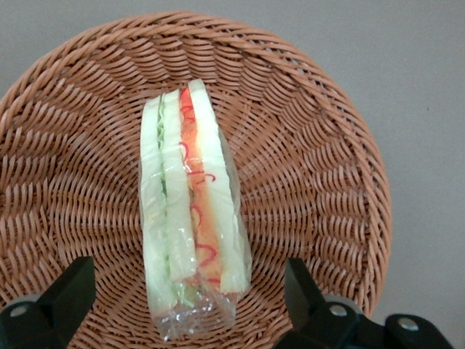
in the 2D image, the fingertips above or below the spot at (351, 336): above
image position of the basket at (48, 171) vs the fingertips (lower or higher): higher
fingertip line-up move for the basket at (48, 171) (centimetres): left by 12.1, up by 2.7
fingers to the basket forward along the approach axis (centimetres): 10.0
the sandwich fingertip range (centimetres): 2.9
